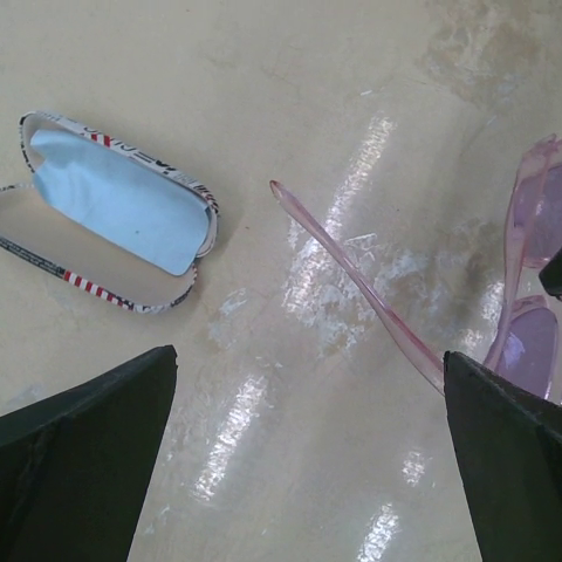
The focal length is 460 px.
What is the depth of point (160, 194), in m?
0.329
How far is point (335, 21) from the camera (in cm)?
36.2
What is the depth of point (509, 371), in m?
0.214
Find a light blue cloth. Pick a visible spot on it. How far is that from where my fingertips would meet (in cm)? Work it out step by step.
Where the fingertips would meet: at (307, 360), depth: about 14.8 cm
Light blue cloth: at (105, 192), depth: about 33.6 cm
Ahead = object depth - fingertip depth = 33.6 - 14.8 = 18.8 cm
Right of the fingertips: about -16.0 cm
Down from the fingertips: about -9.3 cm
Distance = sqrt(ahead^2 + right^2 + down^2) = sqrt(18.8^2 + (-16.0)^2 + (-9.3)^2) = 26.4 cm
